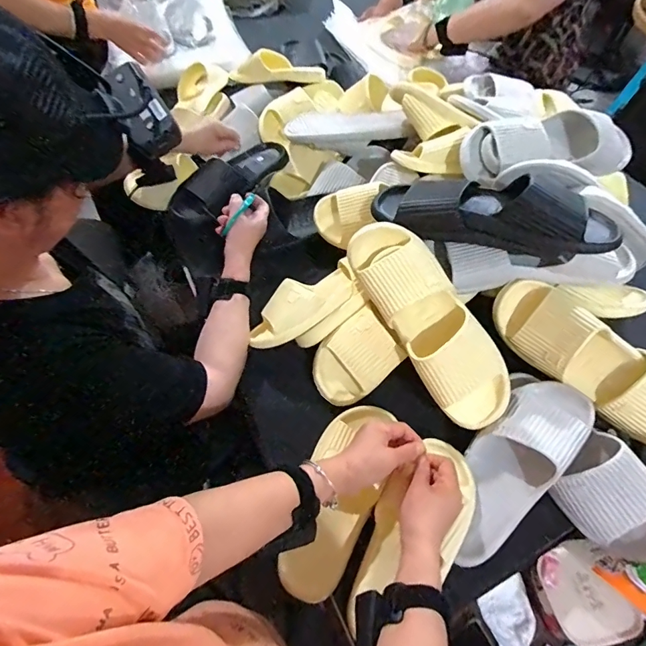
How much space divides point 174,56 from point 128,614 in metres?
1.20

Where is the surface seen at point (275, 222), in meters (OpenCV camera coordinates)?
(-0.088, -0.188, 0.788)

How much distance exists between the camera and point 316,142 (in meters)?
0.84

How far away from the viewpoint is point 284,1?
53.67 inches

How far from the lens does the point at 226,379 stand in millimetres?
621

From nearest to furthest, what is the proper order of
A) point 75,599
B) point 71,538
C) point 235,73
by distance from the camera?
point 75,599, point 71,538, point 235,73

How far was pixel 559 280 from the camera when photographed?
61.1 cm

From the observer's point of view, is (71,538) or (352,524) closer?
(71,538)

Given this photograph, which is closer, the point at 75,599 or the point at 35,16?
the point at 75,599

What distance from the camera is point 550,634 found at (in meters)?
0.59

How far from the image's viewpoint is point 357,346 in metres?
0.62

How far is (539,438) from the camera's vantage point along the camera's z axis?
1.743 ft

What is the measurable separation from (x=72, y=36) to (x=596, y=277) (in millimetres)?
1151

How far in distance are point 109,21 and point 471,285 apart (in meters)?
1.01

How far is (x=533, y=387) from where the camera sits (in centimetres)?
59.3

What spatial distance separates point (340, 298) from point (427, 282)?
13.2 centimetres

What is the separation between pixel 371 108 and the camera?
948mm

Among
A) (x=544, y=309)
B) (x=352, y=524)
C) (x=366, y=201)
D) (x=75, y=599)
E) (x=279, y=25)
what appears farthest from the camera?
(x=279, y=25)

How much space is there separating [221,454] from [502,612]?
461 millimetres

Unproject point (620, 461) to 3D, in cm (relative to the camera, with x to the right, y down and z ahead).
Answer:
(36.2, 16.9, 51.5)

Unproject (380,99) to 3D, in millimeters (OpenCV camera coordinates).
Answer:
(130, -510, 962)

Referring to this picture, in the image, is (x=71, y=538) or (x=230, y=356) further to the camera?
(x=230, y=356)

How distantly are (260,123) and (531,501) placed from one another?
0.86 meters
